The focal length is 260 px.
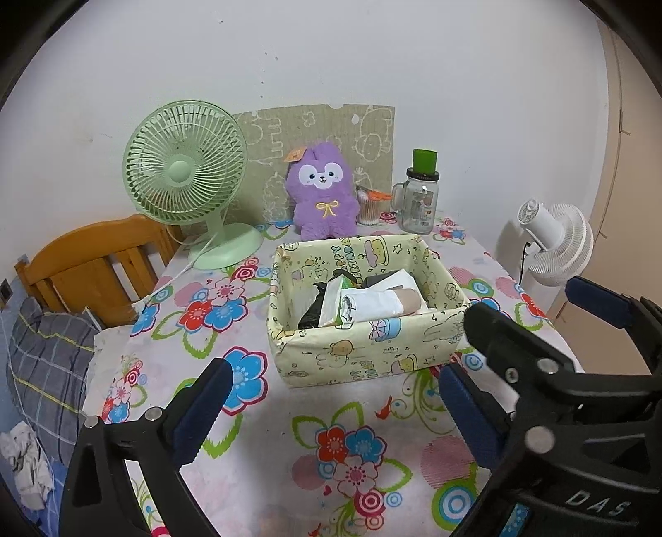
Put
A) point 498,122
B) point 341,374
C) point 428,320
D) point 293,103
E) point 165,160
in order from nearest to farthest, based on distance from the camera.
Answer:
point 428,320, point 341,374, point 165,160, point 293,103, point 498,122

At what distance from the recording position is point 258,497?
0.171 meters

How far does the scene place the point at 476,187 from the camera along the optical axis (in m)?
0.627

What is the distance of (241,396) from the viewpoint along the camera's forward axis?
260mm

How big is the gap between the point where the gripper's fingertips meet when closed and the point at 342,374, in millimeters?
131

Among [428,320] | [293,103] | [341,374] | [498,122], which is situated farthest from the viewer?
[498,122]

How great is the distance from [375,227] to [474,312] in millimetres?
497

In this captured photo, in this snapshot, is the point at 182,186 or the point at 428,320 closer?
the point at 428,320

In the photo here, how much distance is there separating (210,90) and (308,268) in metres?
0.471

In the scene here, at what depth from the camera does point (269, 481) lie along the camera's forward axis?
18.5cm

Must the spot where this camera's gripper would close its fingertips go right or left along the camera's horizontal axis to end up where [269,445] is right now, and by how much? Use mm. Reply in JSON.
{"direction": "left", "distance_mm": 64}

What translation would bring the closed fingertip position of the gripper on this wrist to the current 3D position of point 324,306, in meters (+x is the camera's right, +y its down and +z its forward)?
(-0.008, -0.017, 0.115)

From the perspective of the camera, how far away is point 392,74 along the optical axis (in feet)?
1.377

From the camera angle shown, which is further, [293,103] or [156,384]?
[293,103]

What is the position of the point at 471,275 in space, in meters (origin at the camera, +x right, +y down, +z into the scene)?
(0.254, -0.025, 0.419)

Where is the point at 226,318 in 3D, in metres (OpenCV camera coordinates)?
(-0.162, 0.045, 0.359)

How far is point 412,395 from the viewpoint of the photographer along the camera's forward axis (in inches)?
10.08

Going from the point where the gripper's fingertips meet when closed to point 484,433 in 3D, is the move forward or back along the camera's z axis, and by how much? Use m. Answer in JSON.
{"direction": "back", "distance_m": 0.065}

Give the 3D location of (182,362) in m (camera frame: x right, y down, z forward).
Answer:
(-0.206, 0.100, 0.293)

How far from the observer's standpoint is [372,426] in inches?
9.11

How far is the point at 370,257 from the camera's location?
1.123 ft

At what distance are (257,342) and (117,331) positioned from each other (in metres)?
0.431

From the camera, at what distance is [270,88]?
1.354 feet

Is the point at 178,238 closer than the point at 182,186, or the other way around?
the point at 182,186

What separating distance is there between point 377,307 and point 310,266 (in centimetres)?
13.8

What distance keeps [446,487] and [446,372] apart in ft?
0.574

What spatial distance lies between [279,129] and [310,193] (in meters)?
0.181
